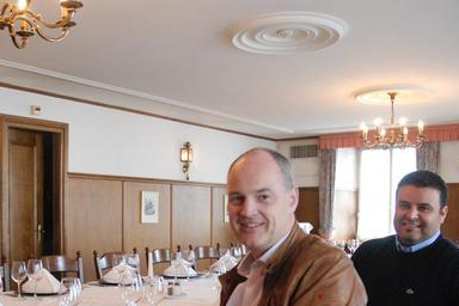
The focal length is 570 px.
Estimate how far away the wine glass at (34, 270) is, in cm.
393.2
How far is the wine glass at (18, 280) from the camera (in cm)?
342.8
